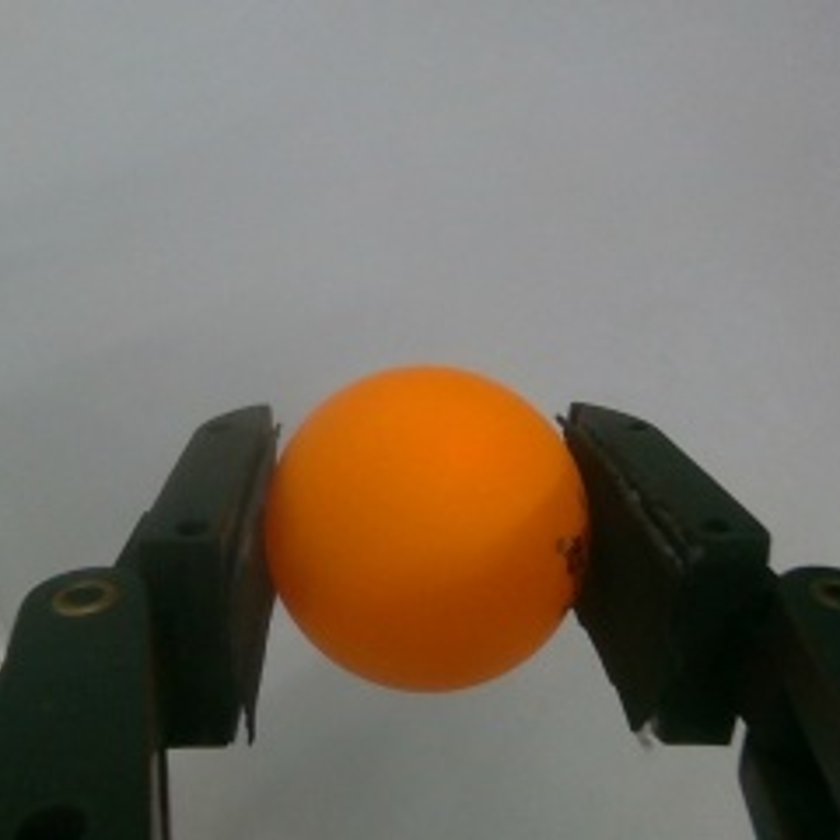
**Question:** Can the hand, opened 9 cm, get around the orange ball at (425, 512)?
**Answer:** yes

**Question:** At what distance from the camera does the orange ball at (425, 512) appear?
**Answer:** That's 80 mm.

